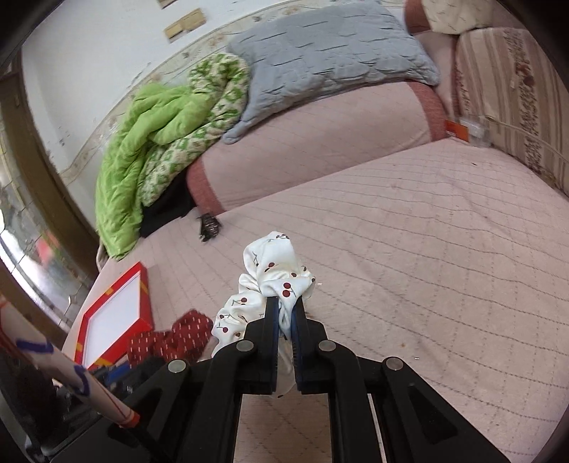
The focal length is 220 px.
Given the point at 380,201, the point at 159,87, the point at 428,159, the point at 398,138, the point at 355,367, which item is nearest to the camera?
the point at 355,367

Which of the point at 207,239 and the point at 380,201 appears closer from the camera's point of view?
the point at 380,201

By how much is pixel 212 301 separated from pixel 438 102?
738 millimetres

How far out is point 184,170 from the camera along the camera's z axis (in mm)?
596

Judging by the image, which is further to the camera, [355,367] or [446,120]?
[446,120]

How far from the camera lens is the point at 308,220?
0.379 metres

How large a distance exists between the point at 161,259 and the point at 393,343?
0.542 meters

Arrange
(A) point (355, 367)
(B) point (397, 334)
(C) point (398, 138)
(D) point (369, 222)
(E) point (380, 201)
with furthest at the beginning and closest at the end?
(C) point (398, 138) → (E) point (380, 201) → (D) point (369, 222) → (B) point (397, 334) → (A) point (355, 367)

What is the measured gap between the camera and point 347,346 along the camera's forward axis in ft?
0.626

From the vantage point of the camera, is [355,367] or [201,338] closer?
[355,367]

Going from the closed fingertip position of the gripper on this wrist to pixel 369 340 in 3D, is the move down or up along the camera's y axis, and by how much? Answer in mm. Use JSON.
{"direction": "down", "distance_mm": 55}

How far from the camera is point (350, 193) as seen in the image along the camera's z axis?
1.287 feet

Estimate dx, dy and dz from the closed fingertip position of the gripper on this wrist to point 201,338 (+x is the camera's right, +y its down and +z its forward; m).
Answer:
(-0.063, 0.036, 0.025)

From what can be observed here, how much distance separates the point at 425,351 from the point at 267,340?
0.527ft

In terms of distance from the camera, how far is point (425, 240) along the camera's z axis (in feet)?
0.783

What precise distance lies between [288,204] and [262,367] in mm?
404

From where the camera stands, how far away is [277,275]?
0.125 meters

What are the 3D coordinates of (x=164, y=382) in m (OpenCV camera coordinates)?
(-0.040, 0.047, 0.056)

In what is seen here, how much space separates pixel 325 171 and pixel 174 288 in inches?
17.42

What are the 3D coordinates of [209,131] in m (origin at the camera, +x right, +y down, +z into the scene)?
(-0.196, -0.313, 0.518)

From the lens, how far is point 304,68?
0.417 m

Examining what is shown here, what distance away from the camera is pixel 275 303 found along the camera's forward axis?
0.371 feet

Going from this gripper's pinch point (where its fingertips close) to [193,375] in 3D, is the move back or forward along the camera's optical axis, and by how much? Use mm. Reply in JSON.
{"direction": "back", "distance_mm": 63}

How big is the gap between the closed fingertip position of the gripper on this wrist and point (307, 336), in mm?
45

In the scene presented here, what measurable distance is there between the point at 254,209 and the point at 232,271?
0.674ft

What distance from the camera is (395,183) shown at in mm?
358

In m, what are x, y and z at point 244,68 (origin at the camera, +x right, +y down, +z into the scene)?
(-0.094, -0.458, 0.422)
